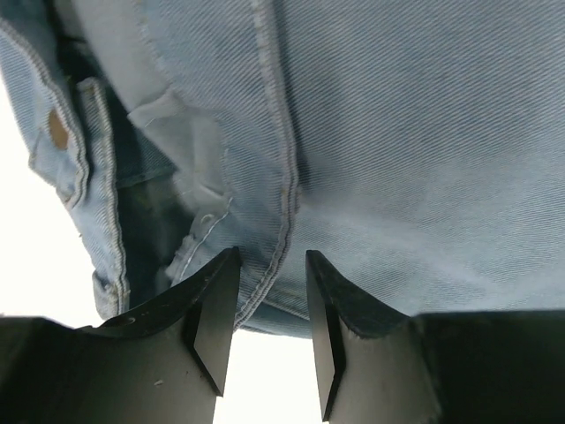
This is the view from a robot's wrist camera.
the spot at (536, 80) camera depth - 3.8 in
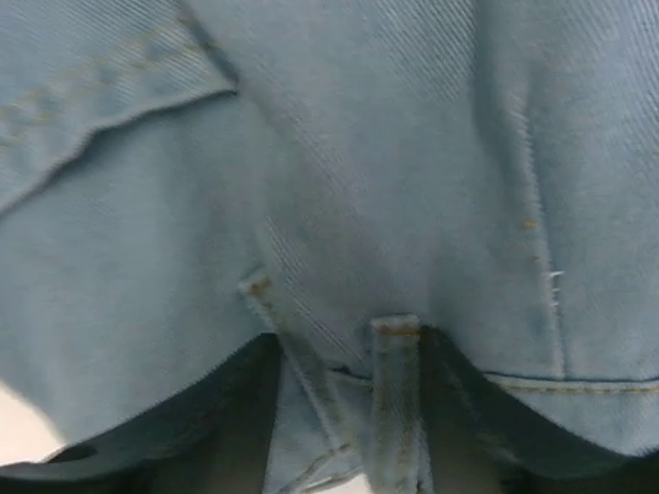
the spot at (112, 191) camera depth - 5.6 in
